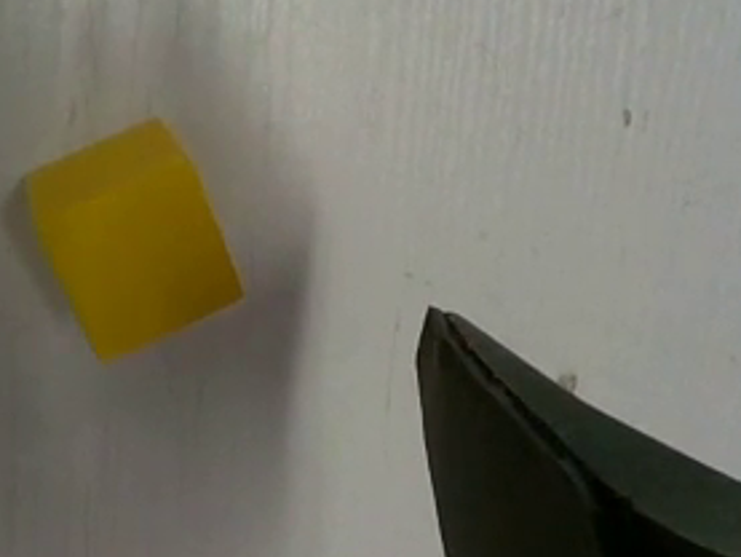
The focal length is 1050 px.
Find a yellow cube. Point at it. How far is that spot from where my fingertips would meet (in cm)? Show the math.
Where the fingertips would meet: at (181, 336), depth ≈ 14.9 cm
Yellow cube: at (127, 228), depth ≈ 15.2 cm
Forward = object depth - fingertip depth = 15.2 - 14.9 = 0.3 cm
Right of the fingertips ≈ -0.8 cm
Down from the fingertips ≈ -1.5 cm
Distance = sqrt(forward^2 + right^2 + down^2) = sqrt(0.3^2 + (-0.8)^2 + (-1.5)^2) = 1.7 cm
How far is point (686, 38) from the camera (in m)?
0.191
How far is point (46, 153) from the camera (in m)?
0.170
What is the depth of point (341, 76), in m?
0.178
